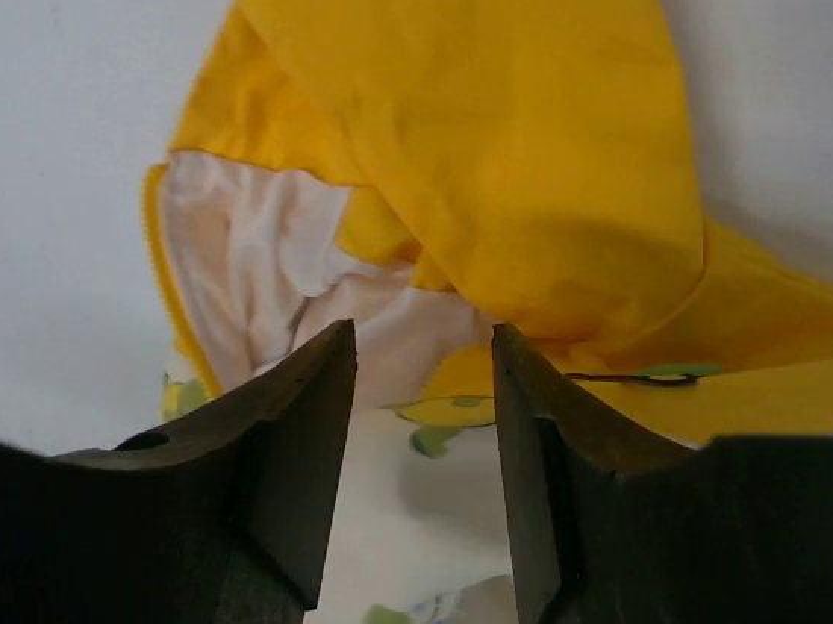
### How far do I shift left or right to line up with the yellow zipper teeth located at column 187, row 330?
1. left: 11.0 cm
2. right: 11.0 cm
1

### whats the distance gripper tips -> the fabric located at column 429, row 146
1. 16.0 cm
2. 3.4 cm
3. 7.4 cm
3

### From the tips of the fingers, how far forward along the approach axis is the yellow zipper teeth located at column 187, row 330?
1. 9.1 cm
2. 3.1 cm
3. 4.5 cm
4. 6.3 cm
4

